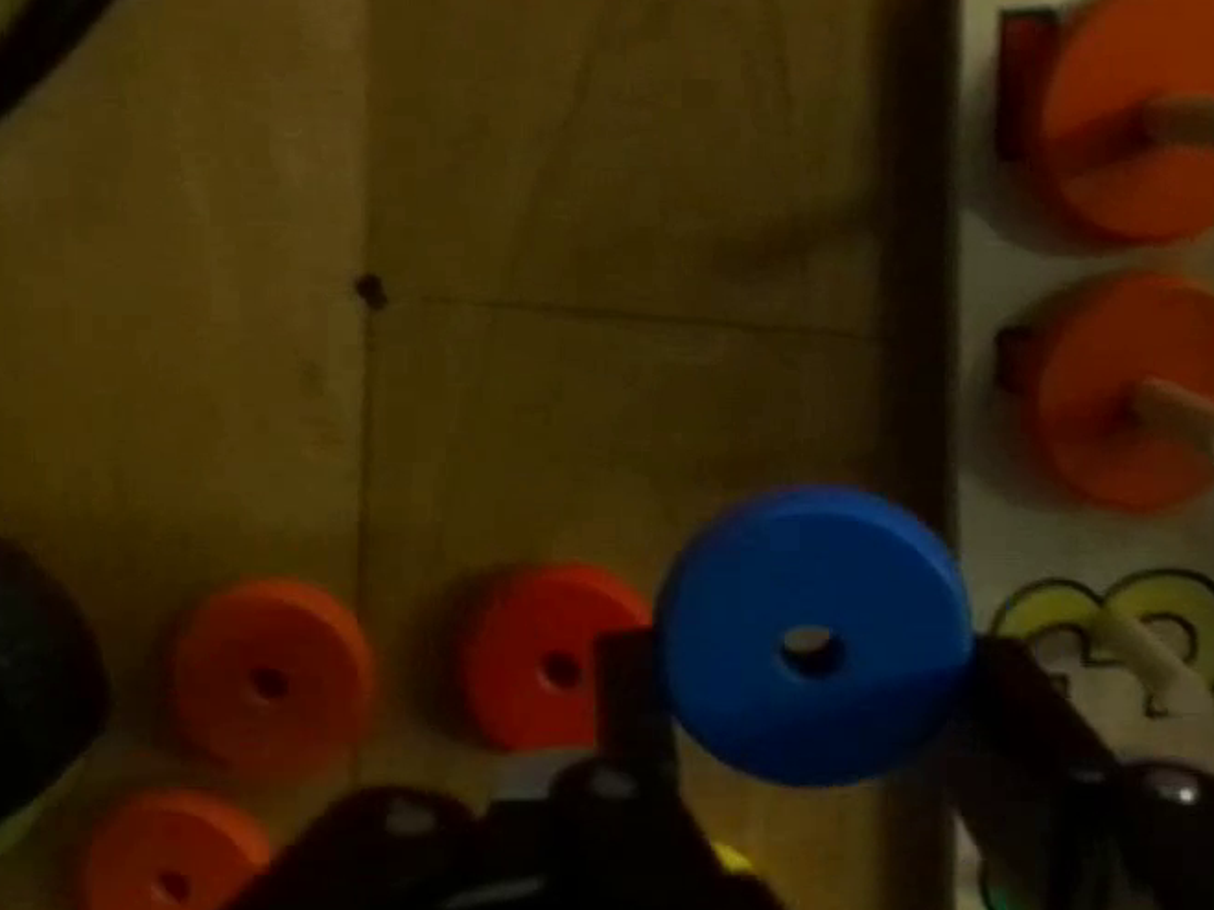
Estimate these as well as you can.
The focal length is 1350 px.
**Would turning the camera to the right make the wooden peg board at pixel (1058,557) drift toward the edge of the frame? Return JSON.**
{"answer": "no"}

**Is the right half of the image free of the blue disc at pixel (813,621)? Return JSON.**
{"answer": "no"}

